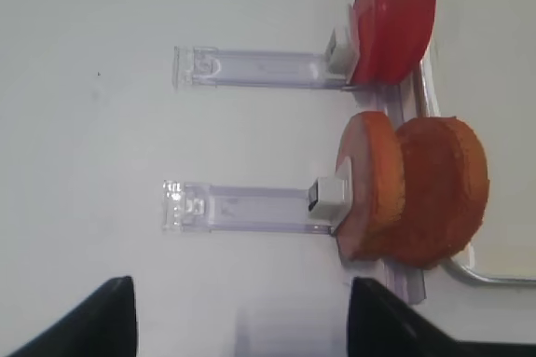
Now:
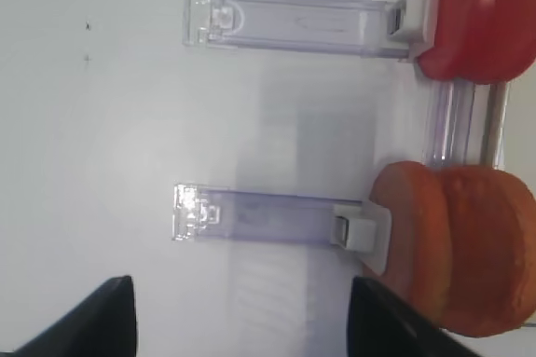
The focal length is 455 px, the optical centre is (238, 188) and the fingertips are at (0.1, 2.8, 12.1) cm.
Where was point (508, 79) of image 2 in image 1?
[418, 63]
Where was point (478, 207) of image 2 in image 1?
[422, 144]
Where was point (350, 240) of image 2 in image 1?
[319, 196]
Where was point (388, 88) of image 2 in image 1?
[335, 108]
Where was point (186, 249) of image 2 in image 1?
[177, 242]
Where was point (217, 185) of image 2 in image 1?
[200, 181]
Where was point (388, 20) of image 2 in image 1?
[326, 58]
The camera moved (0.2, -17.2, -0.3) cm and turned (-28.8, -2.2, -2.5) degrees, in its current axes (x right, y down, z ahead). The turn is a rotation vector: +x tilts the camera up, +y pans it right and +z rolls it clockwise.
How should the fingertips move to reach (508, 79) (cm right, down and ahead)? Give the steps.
In image 1: (418, 63)
Lens distortion: small
With the camera's turn undone = (418, 63) rotated by (28.8, 2.2, 2.5) degrees = (518, -247)
Shift in y = -247 − 79 = -326 px
Pixels from centre = -247 − 188 = -435 px
Depth = (focal length × move down − pixels from centre × move ahead) ÷ shift = (455 × (-17.2) − (-435) × (-0.3)) ÷ (-326) = (-7826 − 130.5) ÷ (-326) = -7956.5 ÷ (-326) = 24.4 cm
Right of the camera ≈ 14.3 cm
Down from the camera ≈ -5.8 cm
Offset = (right, down, depth) − fingertips = (14.3, -5.8, 24.4) − (0.1, 2.8, 12.1) = (14.2, -8.6, 12.3) cm
If I closed now, would that point be between the fingertips? no
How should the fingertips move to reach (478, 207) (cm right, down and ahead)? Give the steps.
In image 1: (422, 144)
Lens distortion: small
With the camera's turn undone = (422, 144) rotated by (28.8, 2.2, 2.5) degrees = (491, -115)
Shift in y = -115 − 207 = -322 px
Pixels from centre = -115 − 188 = -303 px
Depth = (focal length × move down − pixels from centre × move ahead) ÷ shift = (455 × (-17.2) − (-303) × (-0.3)) ÷ (-322) = (-7826 − 90.9) ÷ (-322) = -7916.9 ÷ (-322) = 24.6 cm
Right of the camera ≈ 12.8 cm
Down from the camera ≈ 1.0 cm
Offset = (right, down, depth) − fingertips = (12.8, 1.0, 24.6) − (0.1, 2.8, 12.1) = (12.7, -1.8, 12.5) cm
If I closed now, would that point be between the fingertips? no
